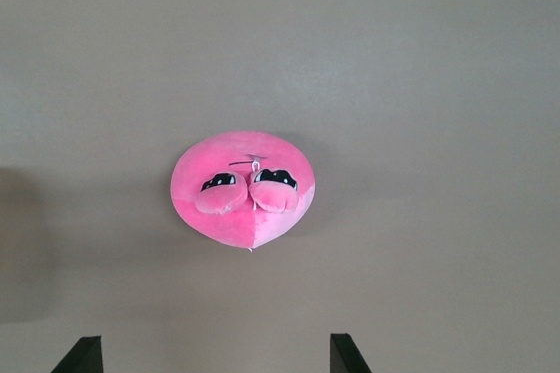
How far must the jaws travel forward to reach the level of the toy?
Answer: 24.7 cm
